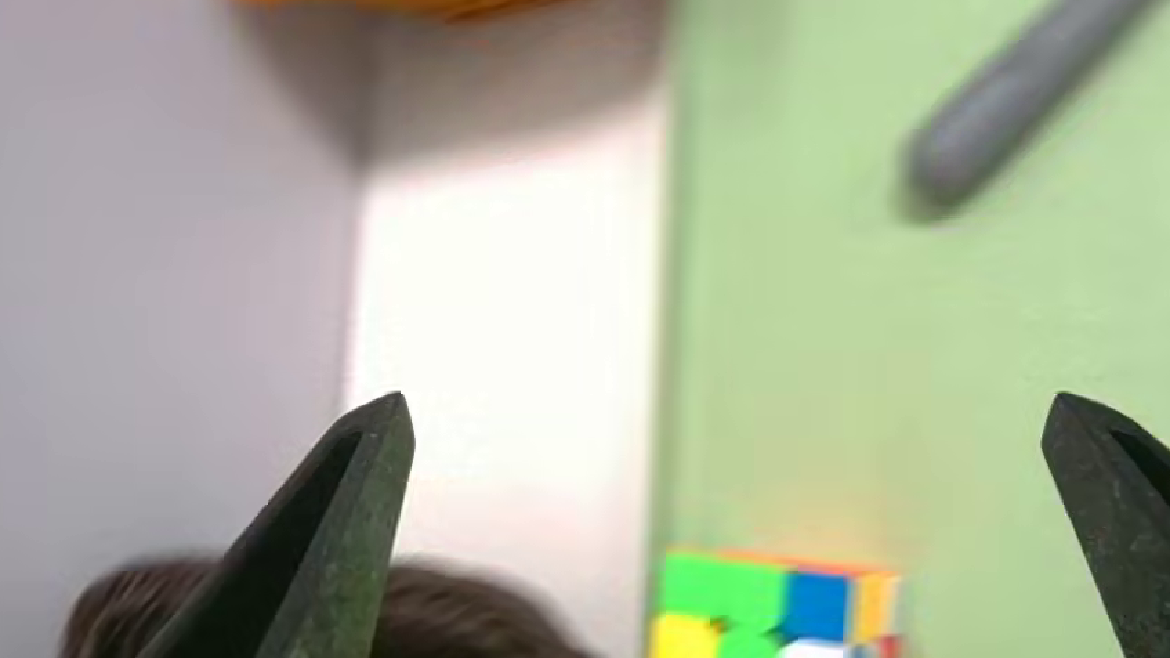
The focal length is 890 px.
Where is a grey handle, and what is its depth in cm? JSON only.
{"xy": [981, 122], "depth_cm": 25.9}
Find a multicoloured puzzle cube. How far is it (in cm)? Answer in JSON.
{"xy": [772, 647], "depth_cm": 23.4}
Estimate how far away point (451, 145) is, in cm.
39.9
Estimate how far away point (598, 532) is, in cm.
33.3
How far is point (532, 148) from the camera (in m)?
0.376
